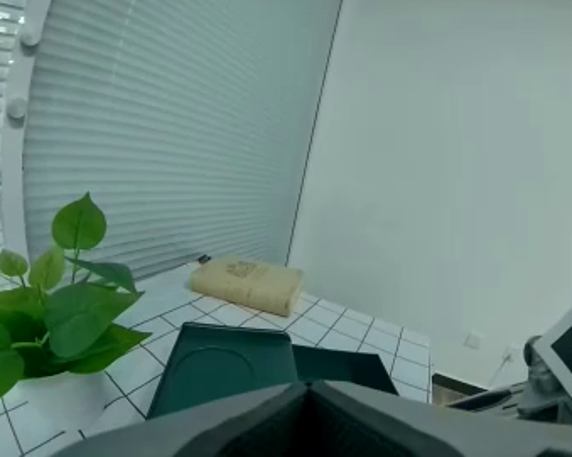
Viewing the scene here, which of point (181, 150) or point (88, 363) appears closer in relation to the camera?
point (88, 363)

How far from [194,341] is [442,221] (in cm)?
113.2

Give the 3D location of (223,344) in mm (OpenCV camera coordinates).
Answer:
(-75, 136, 277)

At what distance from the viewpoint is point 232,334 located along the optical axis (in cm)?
29.4

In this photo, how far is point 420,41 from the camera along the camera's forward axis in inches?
38.17

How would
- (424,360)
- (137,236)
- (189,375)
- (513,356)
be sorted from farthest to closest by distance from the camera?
(513,356) > (137,236) > (424,360) > (189,375)

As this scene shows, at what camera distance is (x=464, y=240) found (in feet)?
3.324

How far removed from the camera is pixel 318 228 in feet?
4.078

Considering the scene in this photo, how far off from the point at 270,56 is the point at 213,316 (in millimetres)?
799

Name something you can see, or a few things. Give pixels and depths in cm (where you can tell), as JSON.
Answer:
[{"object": "potted plant", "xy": [41, 321]}, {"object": "tan book", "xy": [245, 280], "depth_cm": 51.6}]

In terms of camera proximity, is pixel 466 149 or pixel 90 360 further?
pixel 466 149

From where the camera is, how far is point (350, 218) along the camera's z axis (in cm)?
118.3

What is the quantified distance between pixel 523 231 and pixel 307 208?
1.049 m

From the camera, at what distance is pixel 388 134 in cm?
107.8

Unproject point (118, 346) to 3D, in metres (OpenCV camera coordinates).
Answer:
(-0.147, 0.099, 0.186)

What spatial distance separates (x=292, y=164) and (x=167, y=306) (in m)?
0.826

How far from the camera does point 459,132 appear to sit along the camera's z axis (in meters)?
0.969

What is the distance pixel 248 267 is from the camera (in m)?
0.587
